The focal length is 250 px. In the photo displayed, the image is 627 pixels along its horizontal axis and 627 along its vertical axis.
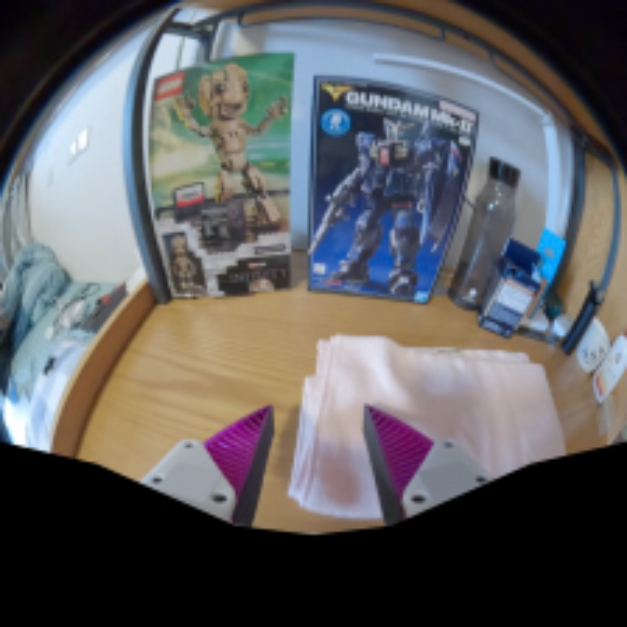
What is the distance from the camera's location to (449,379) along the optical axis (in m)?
0.24

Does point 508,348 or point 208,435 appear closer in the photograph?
point 208,435

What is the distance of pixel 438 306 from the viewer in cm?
36.3

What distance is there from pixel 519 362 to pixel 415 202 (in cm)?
27.2

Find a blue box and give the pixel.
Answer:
[524, 278]

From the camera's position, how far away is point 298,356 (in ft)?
0.92

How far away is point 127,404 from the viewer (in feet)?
0.67

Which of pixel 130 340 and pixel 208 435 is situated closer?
pixel 208 435

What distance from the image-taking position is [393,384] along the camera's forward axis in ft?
0.76

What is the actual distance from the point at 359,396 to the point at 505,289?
10.20 inches

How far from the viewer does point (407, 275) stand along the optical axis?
330 mm

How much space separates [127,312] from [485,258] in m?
0.54

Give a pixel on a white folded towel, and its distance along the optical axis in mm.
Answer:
[421, 407], 212 mm

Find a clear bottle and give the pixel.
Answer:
[494, 230]

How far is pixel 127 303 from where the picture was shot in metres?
0.28

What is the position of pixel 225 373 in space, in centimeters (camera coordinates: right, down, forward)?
(-9.9, 6.8, 25.6)

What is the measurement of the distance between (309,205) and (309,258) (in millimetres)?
78

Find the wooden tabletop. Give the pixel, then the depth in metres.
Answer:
(197, 365), 0.261 metres

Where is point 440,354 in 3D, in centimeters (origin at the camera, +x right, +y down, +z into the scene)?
(15.6, 5.1, 27.0)

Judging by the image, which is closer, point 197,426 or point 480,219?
point 197,426

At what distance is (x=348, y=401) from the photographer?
0.737ft
